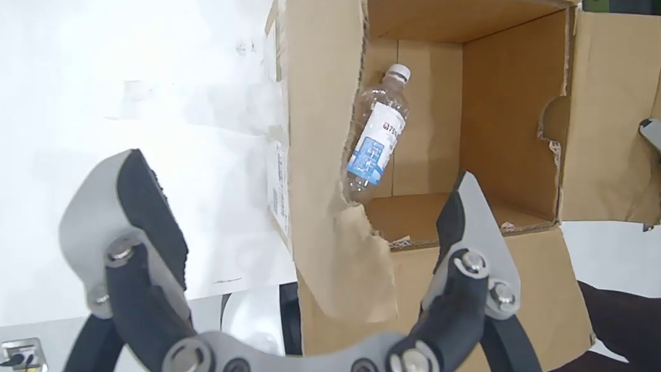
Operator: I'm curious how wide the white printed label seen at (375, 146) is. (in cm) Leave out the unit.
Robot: 4.1
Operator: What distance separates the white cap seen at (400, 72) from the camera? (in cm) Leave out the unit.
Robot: 37.1
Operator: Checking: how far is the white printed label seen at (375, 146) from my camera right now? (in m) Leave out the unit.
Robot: 0.345
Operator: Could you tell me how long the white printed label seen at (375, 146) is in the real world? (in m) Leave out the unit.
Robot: 0.087
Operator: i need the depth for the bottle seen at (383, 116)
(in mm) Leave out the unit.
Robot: 345
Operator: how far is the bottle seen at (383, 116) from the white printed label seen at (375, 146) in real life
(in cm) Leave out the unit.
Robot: 3.6
